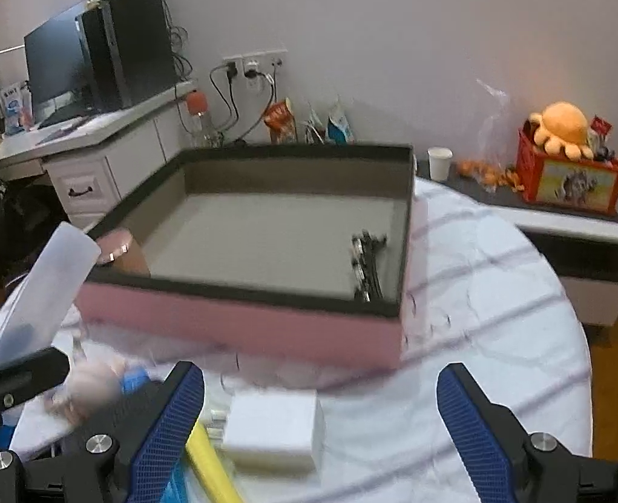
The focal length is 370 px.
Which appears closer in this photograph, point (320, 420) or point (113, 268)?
point (320, 420)

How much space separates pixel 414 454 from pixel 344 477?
0.132ft

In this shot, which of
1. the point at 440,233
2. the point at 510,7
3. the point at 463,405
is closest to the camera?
the point at 463,405

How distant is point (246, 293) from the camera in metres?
0.220

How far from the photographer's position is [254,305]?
22.0 centimetres

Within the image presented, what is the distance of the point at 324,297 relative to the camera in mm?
207

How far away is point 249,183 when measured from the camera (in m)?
0.437

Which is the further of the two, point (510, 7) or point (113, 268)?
point (510, 7)

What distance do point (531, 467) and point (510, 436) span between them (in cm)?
1.0

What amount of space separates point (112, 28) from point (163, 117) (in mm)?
363

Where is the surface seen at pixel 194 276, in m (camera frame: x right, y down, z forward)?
(-0.101, 0.022, 0.320)

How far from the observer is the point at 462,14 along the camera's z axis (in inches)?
35.13

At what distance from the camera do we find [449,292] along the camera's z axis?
0.272 meters

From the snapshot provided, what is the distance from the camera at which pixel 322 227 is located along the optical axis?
36.1 centimetres

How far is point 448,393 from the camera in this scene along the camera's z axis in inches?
4.03

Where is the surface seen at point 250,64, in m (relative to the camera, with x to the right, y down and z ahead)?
(-0.204, -0.653, 1.180)

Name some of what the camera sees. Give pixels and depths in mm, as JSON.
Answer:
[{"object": "pink box", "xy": [265, 323], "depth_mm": 228}]

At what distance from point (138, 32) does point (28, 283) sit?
1.184 metres
